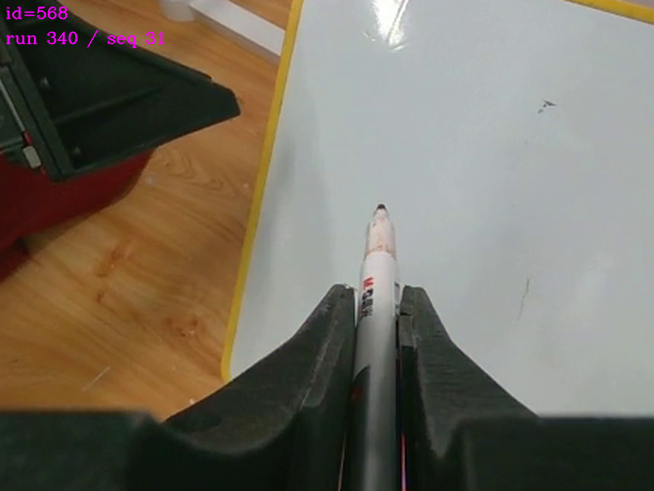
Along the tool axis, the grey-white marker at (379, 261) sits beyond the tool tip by 1.6 centimetres.
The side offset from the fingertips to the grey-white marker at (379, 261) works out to 0.1 centimetres to the left.
